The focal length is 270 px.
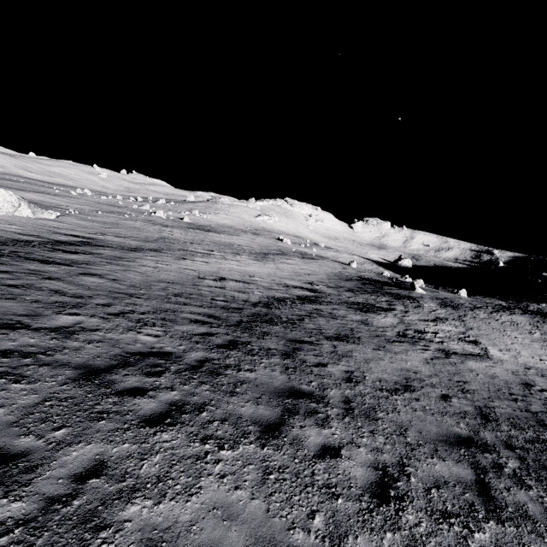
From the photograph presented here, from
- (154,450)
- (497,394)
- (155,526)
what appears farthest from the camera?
(497,394)

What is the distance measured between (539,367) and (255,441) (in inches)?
741

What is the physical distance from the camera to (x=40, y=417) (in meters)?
4.51

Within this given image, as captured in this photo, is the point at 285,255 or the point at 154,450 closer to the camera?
the point at 154,450

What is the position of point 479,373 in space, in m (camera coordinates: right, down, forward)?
(9.35, 4.55, 12.38)

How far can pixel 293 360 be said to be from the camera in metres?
9.24

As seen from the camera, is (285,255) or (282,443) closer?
(282,443)

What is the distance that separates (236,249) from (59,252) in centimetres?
2181

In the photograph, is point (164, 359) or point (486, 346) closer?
point (164, 359)

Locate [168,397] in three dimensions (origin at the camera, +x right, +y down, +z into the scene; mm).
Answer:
(-2219, 2636, 5797)

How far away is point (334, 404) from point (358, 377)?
2.32 metres

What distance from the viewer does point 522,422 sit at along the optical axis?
8453mm

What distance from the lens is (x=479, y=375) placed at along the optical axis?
12.1 meters

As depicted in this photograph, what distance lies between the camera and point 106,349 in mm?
7203

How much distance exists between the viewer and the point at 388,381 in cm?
924

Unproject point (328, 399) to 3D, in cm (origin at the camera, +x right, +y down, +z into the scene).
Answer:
(146, 334, 725)

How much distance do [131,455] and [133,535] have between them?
3.91 feet

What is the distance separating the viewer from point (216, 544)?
3256 mm

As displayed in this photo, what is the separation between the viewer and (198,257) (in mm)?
26125

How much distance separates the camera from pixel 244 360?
27.8 feet

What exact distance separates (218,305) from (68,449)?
9635 millimetres

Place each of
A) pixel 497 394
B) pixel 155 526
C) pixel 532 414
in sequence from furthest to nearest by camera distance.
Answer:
pixel 497 394 > pixel 532 414 > pixel 155 526

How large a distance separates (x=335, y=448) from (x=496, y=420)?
246 inches
